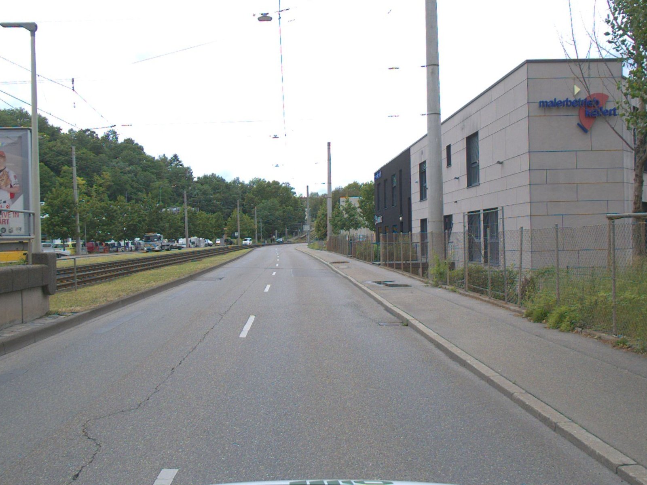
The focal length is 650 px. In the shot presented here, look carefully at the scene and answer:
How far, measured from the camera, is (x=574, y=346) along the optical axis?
29.5 ft

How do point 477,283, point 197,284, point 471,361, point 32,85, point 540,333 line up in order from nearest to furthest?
point 471,361 → point 540,333 → point 32,85 → point 477,283 → point 197,284

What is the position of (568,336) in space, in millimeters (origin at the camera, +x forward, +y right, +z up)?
(9768, 3626, -1333)

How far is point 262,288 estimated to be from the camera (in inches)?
804

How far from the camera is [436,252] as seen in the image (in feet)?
68.8

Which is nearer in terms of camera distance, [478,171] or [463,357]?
[463,357]

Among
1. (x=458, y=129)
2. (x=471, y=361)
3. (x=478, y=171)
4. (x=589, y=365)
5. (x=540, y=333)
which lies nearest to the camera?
(x=589, y=365)

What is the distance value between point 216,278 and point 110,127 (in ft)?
22.5

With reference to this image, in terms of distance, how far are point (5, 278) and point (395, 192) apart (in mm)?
44950

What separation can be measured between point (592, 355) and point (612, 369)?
84 cm

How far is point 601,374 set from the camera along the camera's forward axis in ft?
23.5

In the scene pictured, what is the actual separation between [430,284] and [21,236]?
40.8 ft

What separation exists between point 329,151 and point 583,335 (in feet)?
229

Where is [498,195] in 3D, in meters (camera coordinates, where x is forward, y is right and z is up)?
(27.16, 7.24, 1.87)

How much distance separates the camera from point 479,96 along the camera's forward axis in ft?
95.9

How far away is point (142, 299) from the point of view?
16.3 m

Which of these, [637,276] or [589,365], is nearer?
[589,365]

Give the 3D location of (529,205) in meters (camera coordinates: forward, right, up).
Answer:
(23.78, 7.46, 1.28)

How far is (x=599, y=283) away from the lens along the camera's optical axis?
10.4 meters

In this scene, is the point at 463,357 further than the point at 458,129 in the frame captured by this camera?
No

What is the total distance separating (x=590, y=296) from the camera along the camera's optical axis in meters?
10.6

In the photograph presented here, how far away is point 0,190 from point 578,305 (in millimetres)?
10233

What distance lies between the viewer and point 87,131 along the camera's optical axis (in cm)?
2477
